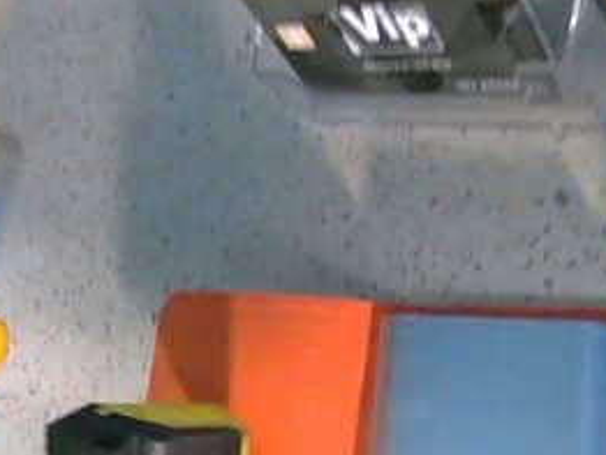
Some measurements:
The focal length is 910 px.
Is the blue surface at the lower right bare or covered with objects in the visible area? Bare in the visible area
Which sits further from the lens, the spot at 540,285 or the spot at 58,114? The spot at 58,114.
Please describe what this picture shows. The picture shows a speckled, pale grey-blue surface with part of an orange object containing a blue section at the lower right, a dark package marked "Vip" in clear plastic at the top, and a black and yellow object at the bottom left.
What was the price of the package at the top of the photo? The photo cannot show its price
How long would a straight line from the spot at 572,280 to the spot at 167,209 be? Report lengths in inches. 6.3 inches.
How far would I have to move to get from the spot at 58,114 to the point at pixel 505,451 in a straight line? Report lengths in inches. 10.3 inches.
